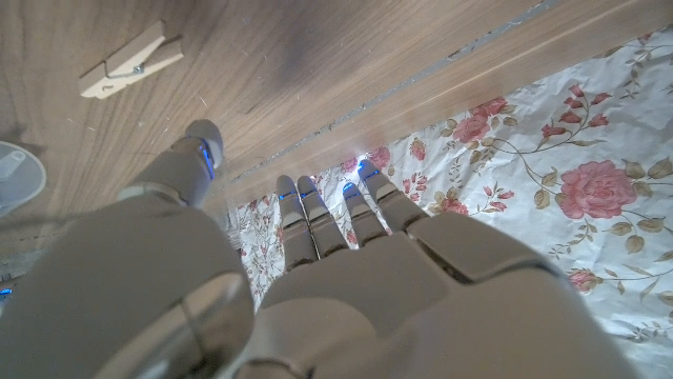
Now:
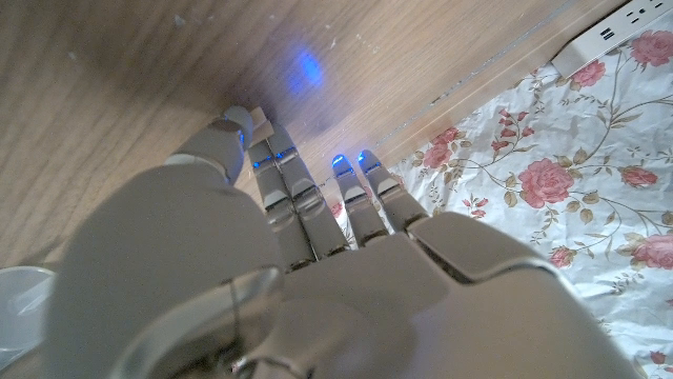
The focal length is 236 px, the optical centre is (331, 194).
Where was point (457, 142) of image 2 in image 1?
[501, 117]
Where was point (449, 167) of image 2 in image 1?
[481, 146]
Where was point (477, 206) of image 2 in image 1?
[499, 198]
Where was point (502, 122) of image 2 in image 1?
[568, 102]
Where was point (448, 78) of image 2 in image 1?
[463, 25]
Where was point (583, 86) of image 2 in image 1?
out of view
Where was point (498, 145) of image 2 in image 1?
[551, 131]
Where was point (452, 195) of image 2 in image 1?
[474, 178]
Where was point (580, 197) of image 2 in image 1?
[636, 220]
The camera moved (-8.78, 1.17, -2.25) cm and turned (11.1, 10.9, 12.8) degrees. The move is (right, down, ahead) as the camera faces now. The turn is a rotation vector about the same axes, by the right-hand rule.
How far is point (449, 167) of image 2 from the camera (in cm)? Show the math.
In image 1: (481, 146)
Lens distortion: small
With the camera's turn undone = (481, 146) rotated by (-11.1, -10.9, -12.8) degrees = (414, 171)
Shift in x = 414 − 449 = -35 px
Pixels from centre = 414 − 331 = 83 px
Depth = (focal length × move right − pixels from centre × move ahead) ÷ shift = (236 × (-8.78) − 83 × (-2.25)) ÷ (-35) = (-2072.08 − (-186.75)) ÷ (-35) = -1885.33 ÷ (-35) = 53.9 cm
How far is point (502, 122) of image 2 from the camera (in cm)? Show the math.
In image 1: (568, 102)
Lens distortion: small, but non-square pixels can throw off triangulation
Depth ≈ 50.6 cm
